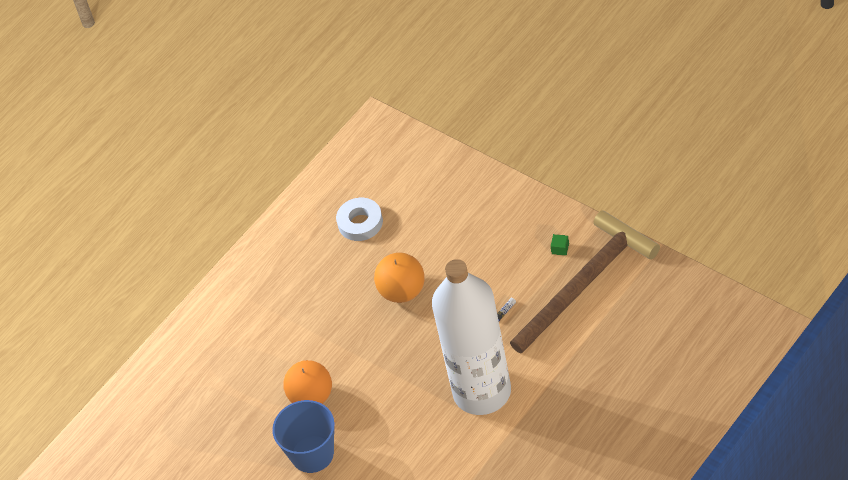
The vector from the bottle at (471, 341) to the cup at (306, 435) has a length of 33 centimetres.
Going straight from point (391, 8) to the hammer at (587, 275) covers 164 centimetres.
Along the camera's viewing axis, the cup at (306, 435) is 344 centimetres out.
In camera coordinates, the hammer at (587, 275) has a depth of 352 centimetres.
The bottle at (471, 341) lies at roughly 327 centimetres from the camera.
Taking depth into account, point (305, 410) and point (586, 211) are 56 centimetres apart.
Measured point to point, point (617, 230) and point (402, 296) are 35 centimetres apart.
